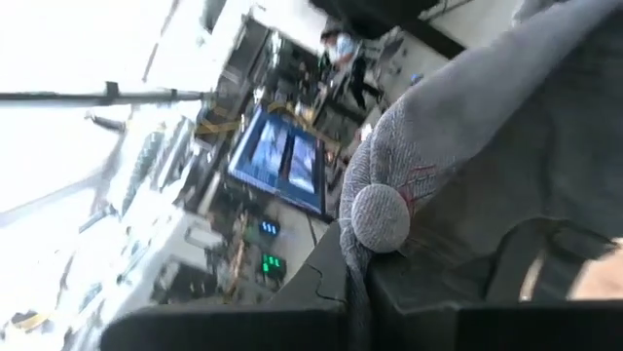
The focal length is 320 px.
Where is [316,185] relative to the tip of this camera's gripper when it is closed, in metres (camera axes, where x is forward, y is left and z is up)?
(1.289, -0.002, -0.012)

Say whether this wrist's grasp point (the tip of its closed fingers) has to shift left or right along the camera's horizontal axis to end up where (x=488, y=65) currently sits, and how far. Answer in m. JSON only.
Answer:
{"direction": "right", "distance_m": 0.047}

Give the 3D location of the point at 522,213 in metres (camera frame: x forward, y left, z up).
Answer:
(0.129, -0.086, -0.014)

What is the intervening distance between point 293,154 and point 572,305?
4.862 ft

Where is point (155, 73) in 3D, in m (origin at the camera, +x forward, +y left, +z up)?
(3.975, 2.017, 1.334)

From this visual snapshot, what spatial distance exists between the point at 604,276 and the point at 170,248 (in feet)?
18.008

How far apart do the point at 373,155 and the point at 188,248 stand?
5660mm

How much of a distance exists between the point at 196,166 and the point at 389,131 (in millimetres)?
5254

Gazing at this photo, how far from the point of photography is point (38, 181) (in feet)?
10.141

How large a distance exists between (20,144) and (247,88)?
2.777m

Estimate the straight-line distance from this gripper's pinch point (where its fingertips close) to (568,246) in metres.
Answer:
0.102

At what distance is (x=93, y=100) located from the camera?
1.746 metres

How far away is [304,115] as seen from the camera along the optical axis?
3694 mm

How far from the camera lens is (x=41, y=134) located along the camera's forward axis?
2.857 m

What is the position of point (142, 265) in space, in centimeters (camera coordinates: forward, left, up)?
(491.6, 269.4, -136.4)

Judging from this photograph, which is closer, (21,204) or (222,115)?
(21,204)

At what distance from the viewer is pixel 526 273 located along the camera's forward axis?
0.430ft

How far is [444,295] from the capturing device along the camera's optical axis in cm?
5.9

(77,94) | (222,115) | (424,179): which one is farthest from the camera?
(222,115)

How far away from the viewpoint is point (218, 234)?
17.692 ft

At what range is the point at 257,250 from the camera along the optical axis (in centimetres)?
556.3

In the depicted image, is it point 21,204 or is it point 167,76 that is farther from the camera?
point 167,76

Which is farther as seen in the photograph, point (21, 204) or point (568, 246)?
point (21, 204)

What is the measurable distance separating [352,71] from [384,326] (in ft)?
12.640

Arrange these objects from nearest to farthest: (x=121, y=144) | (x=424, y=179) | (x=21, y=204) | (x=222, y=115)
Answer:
(x=424, y=179) < (x=21, y=204) < (x=121, y=144) < (x=222, y=115)

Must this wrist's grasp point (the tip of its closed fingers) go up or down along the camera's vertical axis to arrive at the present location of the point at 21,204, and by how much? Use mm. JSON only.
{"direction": "down", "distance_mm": 227}

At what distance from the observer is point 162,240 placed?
5089 mm
